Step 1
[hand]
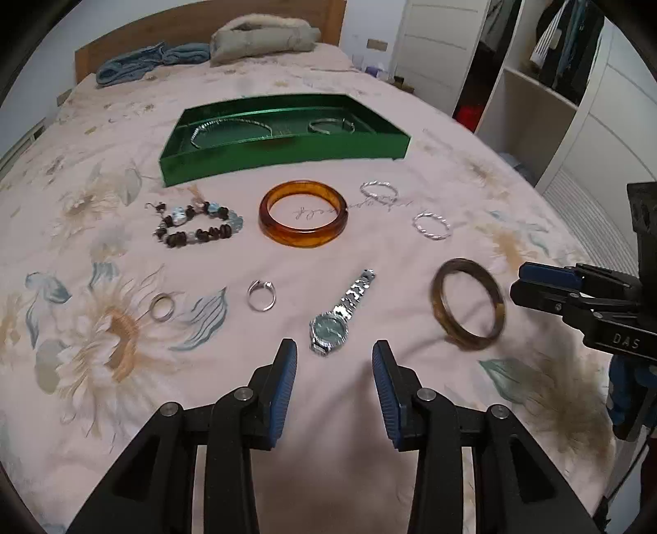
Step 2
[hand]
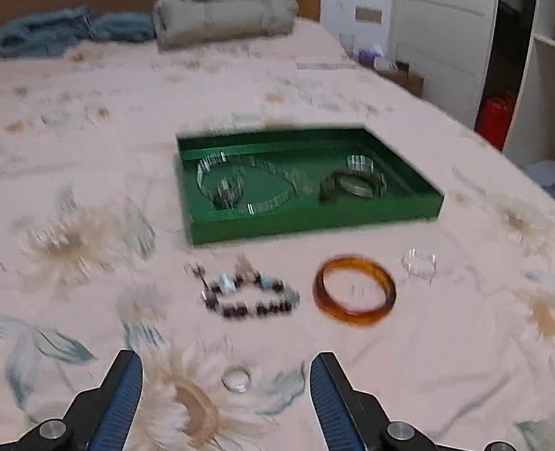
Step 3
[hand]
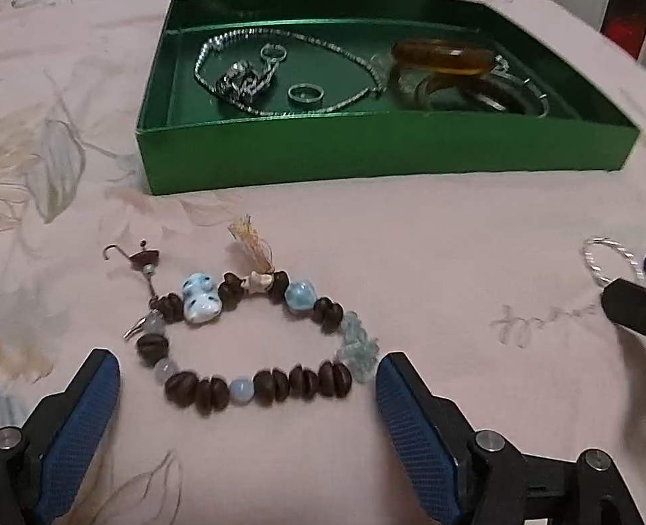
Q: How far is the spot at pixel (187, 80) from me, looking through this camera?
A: 9.3 inches
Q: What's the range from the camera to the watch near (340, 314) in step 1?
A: 6.4 inches
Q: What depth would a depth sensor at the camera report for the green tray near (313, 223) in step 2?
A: 15.0 inches
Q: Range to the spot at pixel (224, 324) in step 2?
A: 11.1 inches
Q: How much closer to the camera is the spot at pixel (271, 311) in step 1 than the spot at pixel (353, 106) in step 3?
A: 2.9 inches
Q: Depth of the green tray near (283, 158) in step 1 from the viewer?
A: 9.8 inches
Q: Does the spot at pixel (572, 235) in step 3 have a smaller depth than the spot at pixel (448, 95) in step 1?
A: Yep
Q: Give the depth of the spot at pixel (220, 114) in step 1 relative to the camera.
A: 13.3 inches
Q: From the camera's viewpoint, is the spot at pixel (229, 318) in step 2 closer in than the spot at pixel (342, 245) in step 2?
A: Yep
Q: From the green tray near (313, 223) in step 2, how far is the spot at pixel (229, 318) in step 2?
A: 5.6 inches
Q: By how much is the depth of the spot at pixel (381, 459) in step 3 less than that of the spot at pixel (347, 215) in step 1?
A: 3.9 inches
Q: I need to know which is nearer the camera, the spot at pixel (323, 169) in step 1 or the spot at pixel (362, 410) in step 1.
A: The spot at pixel (362, 410) in step 1
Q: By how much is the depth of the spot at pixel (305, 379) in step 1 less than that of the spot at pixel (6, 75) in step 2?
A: 35.5 inches
